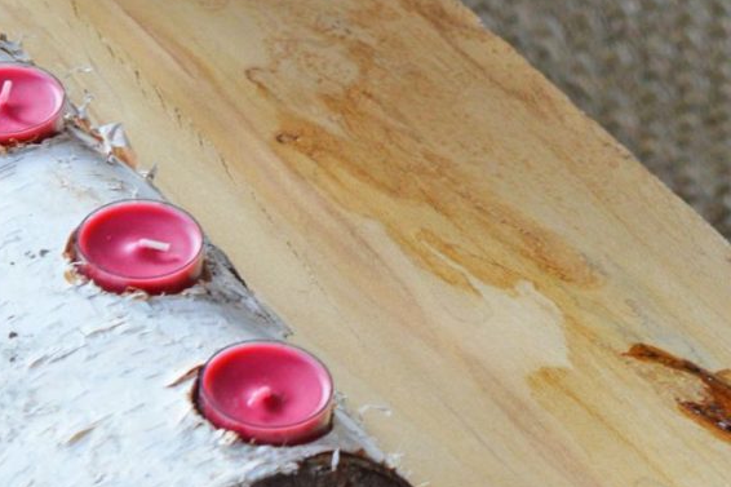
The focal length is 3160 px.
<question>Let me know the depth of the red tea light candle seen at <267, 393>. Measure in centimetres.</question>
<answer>90.5 cm</answer>
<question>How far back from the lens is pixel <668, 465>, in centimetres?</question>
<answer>100.5 cm</answer>
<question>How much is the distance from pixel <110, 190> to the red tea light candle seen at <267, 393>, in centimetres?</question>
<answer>10.6 cm</answer>
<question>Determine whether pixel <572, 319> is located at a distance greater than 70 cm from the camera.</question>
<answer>Yes</answer>
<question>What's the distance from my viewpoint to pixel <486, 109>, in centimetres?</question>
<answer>111.7 cm</answer>
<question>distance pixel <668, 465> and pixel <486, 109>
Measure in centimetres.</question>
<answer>17.1 cm</answer>
